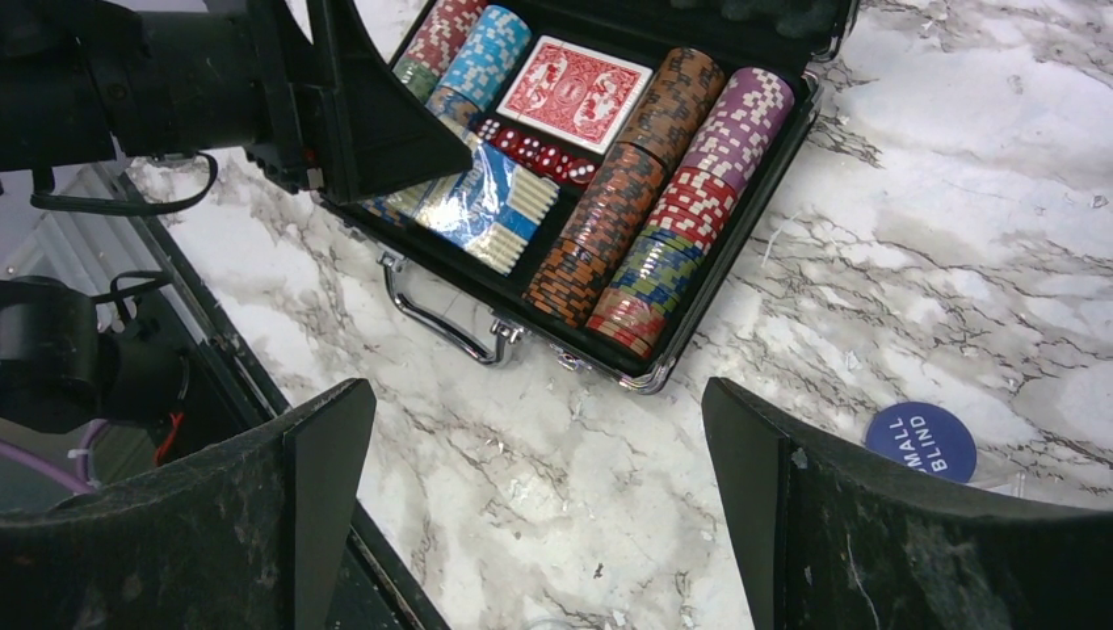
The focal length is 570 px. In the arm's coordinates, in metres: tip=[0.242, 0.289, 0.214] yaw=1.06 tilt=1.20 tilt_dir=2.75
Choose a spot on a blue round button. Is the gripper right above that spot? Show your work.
Blue round button: at (918, 433)
Going straight down, the gripper lands at: (660, 450)
Gap right in the picture ≈ 0.132 m
Gap up in the picture ≈ 0.003 m
Picture right, in the arm's axes = (cos(yaw), sin(yaw)) = (cos(1.06), sin(1.06)) = (0.489, 0.872)
Picture up, in the arm's axes = (-sin(yaw), cos(yaw)) = (-0.872, 0.489)
Move = gap right · picture right + gap up · picture up = 0.132 · (0.489, 0.872) + 0.003 · (-0.872, 0.489) = (0.062, 0.117) m
Goal = tip + move = (0.242, 0.289) + (0.062, 0.117) = (0.304, 0.406) m
Length of the move = √(0.062² + 0.117²) = 0.132 m
Lined up (within 0.02 m)? 0.132 ≥ 0.02, so no
